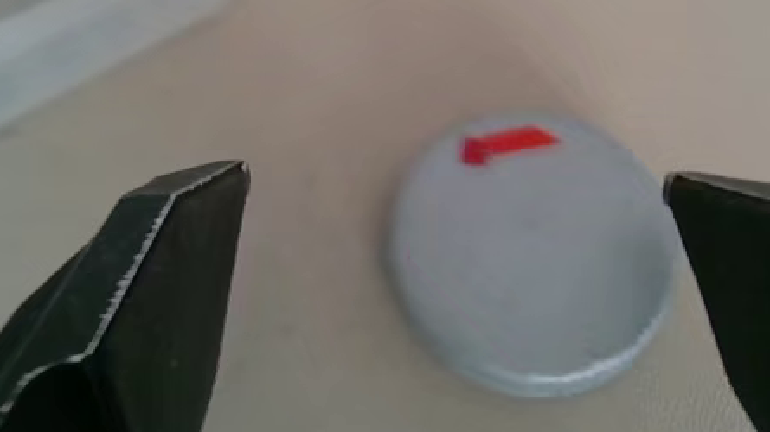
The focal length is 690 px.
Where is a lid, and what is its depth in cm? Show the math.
Position in the image: (533, 251)
Opposite edges: (427, 148), (635, 355)
Apparent span = √((635 − 427)² + (355 − 148)²) = 293 px
Real span ≈ 5.3 cm
Depth = focal length × real span ÷ apparent span = 690 × 5.3 ÷ 293 = 12.5 cm
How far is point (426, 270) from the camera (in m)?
0.123
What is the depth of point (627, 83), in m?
0.146
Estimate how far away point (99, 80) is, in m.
0.152
